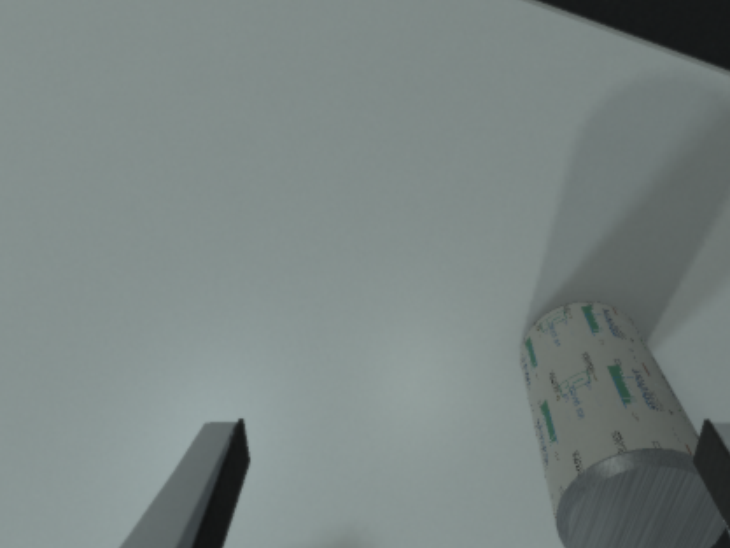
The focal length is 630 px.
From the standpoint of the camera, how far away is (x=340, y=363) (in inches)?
14.09

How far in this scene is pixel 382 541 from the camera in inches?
16.39

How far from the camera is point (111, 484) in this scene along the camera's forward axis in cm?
41.4

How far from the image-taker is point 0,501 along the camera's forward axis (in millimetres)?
429

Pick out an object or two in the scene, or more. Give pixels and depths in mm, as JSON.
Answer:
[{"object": "can", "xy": [615, 445], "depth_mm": 227}]

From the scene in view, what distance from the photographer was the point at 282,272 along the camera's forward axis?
336 mm

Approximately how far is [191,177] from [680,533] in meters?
0.266

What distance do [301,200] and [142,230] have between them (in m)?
0.085

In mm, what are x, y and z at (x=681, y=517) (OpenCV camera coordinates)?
(119, 91, 227)

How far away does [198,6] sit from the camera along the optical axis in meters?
0.283

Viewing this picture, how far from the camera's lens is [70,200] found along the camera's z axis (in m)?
0.330

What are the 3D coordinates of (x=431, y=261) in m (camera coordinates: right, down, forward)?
(0.035, -0.006, 0.325)

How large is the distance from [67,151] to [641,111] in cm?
27.4

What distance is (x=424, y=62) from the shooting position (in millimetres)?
283
